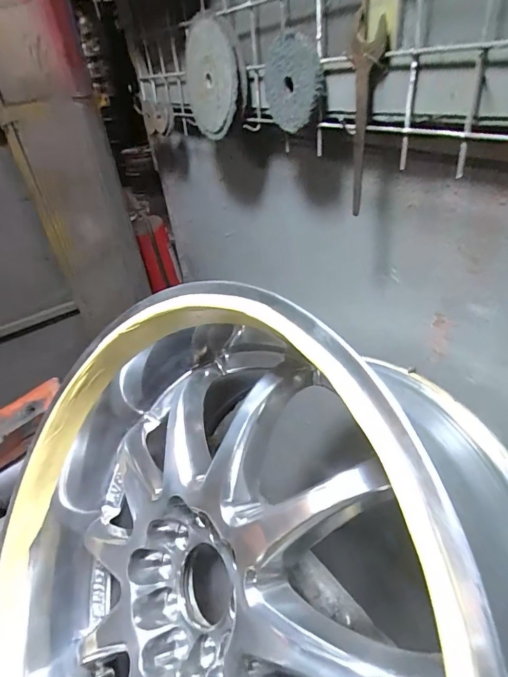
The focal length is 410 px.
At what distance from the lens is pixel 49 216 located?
3.890ft

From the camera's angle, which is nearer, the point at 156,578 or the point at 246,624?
the point at 246,624

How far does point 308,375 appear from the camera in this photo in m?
0.353

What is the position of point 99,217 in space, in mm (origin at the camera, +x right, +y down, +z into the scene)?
(-478, -375, 1254)

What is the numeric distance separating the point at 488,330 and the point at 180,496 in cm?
33.1

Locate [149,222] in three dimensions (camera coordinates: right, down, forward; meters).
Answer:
(-0.375, -0.417, 1.456)

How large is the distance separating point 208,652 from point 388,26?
0.519 m

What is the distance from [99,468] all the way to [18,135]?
96.8cm

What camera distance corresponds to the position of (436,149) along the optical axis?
0.349 meters

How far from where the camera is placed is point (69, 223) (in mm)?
1223

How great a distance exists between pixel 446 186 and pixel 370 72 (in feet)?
0.395

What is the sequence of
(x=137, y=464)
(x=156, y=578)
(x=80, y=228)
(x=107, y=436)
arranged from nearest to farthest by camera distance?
(x=156, y=578)
(x=137, y=464)
(x=107, y=436)
(x=80, y=228)

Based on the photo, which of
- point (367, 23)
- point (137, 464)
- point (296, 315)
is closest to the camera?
point (296, 315)

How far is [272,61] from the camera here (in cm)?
41.7

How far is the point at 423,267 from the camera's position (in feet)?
1.460

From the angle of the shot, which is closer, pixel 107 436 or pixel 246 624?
pixel 246 624

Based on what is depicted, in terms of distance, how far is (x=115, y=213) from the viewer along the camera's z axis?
1.271 metres

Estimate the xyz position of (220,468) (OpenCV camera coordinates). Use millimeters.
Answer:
(-28, 107, 334)

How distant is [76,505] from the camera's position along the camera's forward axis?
0.494 m

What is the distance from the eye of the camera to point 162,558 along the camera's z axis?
1.252ft

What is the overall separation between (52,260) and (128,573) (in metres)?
1.121

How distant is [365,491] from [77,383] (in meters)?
0.310

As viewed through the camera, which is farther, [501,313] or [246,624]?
[501,313]
